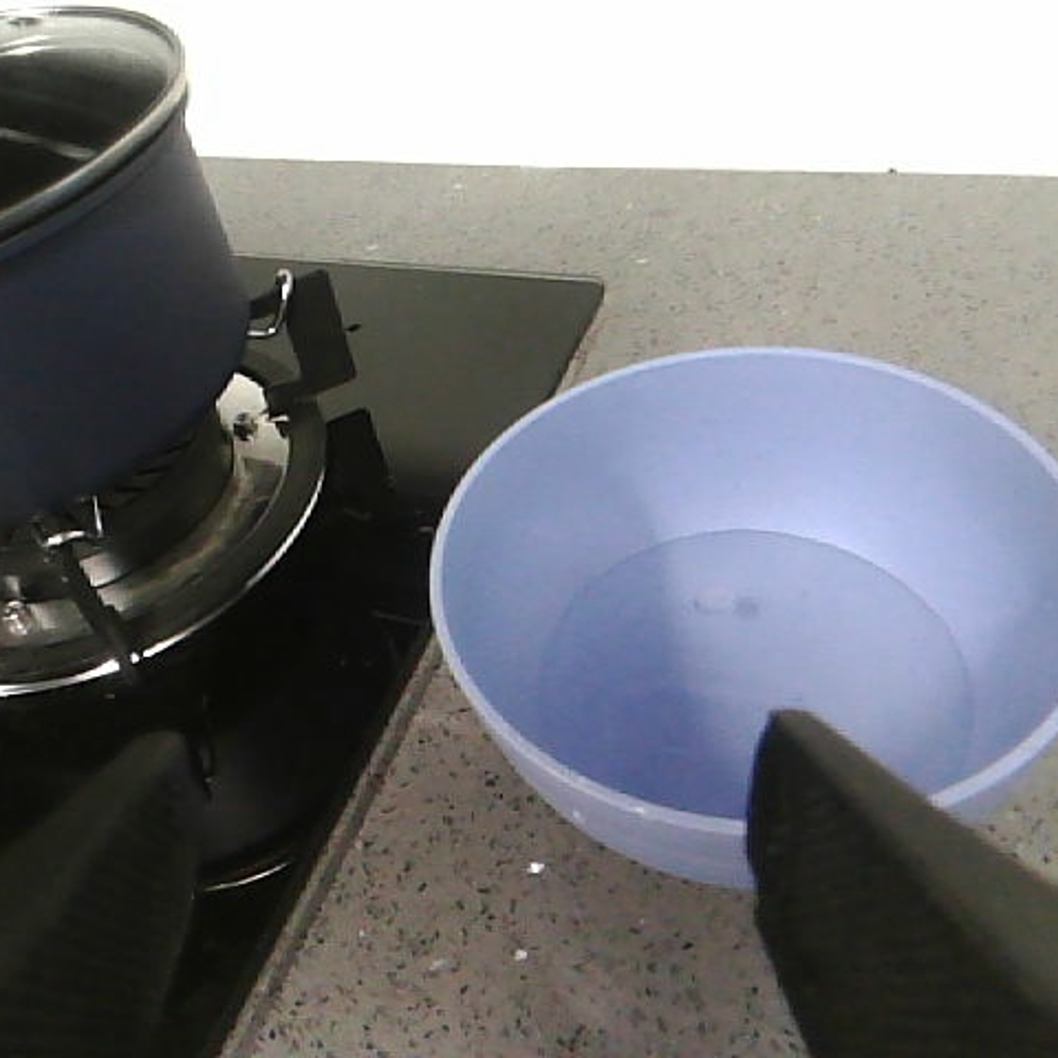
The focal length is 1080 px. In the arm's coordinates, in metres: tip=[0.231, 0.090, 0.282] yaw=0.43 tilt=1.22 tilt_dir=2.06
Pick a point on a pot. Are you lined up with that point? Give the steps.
Pot: pixel (5, 298)
Spot straight below the gripper: below the picture
Offset right in the picture ≈ -0.119 m
Offset up in the picture ≈ 0.171 m
Picture right, in the arm's axes = (cos(yaw), sin(yaw)) = (cos(0.43), sin(0.43)) = (0.909, 0.417)
Picture up, in the arm's axes = (-sin(yaw), cos(yaw)) = (-0.417, 0.909)
Move = offset right * picture right + offset up * picture up = -0.119 * (0.909, 0.417) + 0.171 * (-0.417, 0.909) = (-0.179, 0.106) m
Target = tip + move = (0.231, 0.090) + (-0.179, 0.106) = (0.052, 0.196) m
Distance to move = sqrt((-0.179)^2 + 0.106^2) = 0.208 m
Lined up (within 0.02 m)? 0.208 >= 0.02, so no
